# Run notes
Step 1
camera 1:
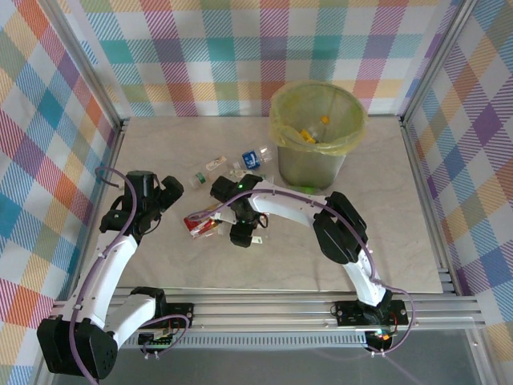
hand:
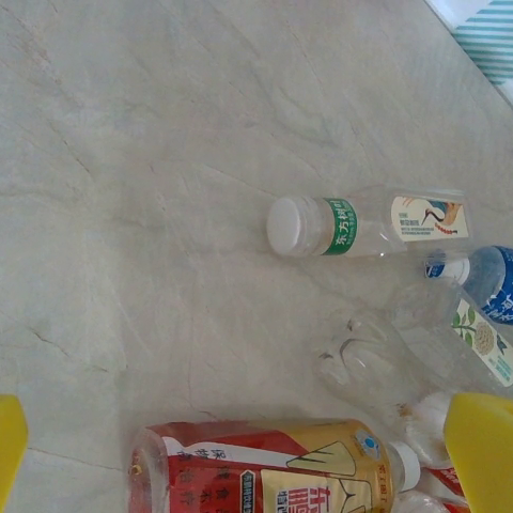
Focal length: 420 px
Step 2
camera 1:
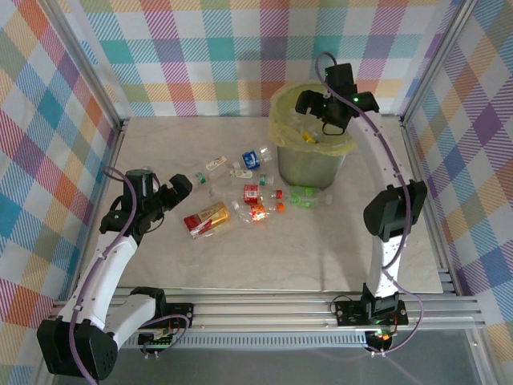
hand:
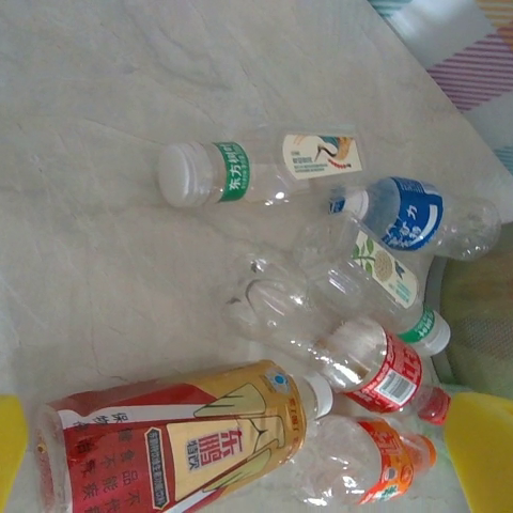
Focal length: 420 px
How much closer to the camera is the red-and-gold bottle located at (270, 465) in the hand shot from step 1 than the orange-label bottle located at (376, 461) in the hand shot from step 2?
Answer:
8.2 cm.
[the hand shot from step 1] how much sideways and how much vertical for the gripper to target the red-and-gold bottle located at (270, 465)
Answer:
Right 1.9 cm / down 11.0 cm.
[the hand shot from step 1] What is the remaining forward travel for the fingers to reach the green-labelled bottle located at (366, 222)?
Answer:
19.6 cm.
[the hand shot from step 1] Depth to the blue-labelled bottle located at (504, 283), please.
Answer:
33.7 cm.
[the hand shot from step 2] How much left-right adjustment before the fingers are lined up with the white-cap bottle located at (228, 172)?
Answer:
Left 0.2 cm.
